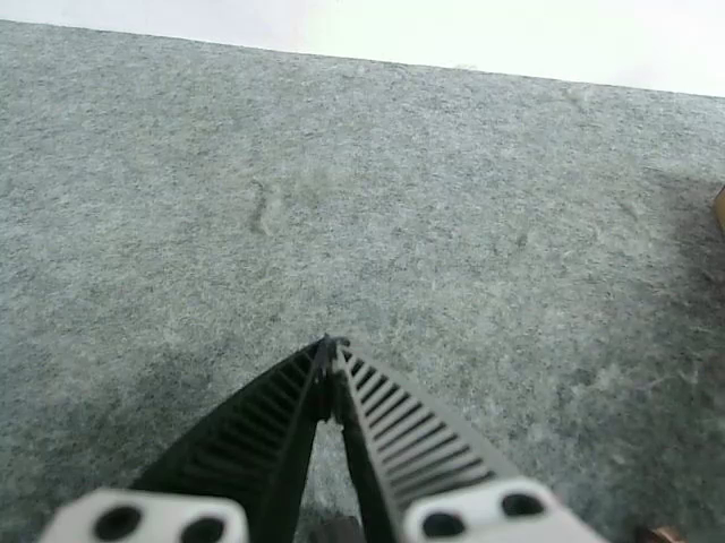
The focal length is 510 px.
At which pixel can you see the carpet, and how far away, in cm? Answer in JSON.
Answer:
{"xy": [228, 170], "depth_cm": 31.2}

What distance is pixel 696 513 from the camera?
18.7 centimetres

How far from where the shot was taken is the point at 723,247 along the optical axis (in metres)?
0.288

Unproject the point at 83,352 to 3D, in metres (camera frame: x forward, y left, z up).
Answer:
(0.220, 0.120, -0.034)

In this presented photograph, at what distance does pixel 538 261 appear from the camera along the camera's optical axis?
272 mm

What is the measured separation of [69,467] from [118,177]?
0.176m

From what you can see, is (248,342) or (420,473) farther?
(248,342)

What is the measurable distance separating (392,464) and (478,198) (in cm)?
24.1

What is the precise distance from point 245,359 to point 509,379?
115 millimetres

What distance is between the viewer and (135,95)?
0.364m

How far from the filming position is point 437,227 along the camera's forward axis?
0.286 meters

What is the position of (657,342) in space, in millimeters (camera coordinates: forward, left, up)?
(240, -138, -33)

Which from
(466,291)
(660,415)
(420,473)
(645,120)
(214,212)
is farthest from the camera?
(645,120)

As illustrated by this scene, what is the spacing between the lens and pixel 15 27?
1.407ft

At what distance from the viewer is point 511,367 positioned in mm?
226

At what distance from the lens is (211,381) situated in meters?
0.213

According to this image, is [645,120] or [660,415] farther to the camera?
[645,120]

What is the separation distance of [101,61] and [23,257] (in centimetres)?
21.2
